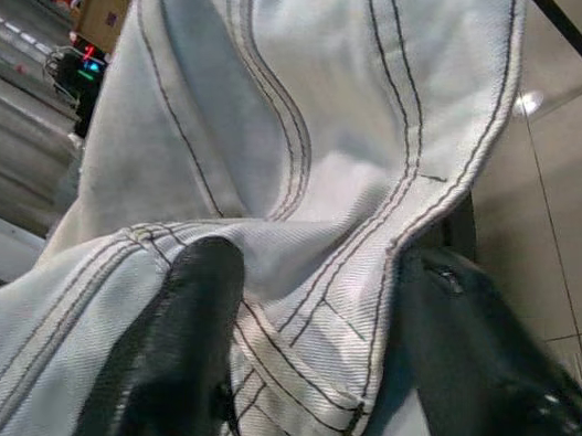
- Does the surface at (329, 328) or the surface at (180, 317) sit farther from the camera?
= surface at (329, 328)
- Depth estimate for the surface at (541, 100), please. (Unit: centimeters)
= 106.6
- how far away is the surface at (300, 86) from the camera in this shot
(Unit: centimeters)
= 13.3
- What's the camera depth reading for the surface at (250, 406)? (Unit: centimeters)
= 11.1
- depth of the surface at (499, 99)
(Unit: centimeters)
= 9.2
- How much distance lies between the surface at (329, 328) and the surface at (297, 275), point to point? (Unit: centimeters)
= 1.9
